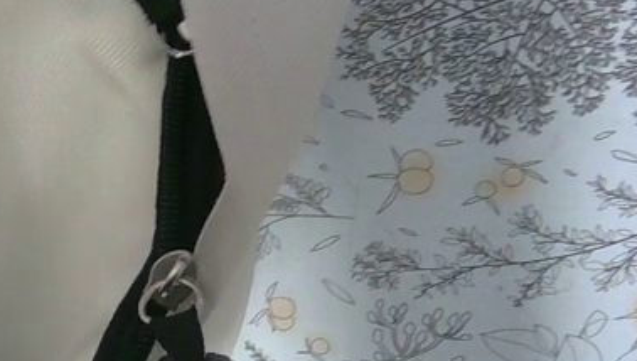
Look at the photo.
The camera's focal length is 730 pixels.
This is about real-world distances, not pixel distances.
Measured point to point, the spot at column 471, row 201 and the spot at column 96, row 252 are 5 in apart.
The scene depth at the spot at column 167, row 218 is 6 in.
In this image, the depth of the spot at column 471, row 201 is roughly 10 in.
The Euclidean distance from the spot at column 503, row 321 to the spot at column 191, row 208 measures 6 in.
Looking through the camera, the spot at column 258, row 24 is about 6 in away.
The distance between the lens and the spot at column 191, row 208 is 6 in.
By my estimate, the spot at column 503, row 321 is 10 in from the camera.
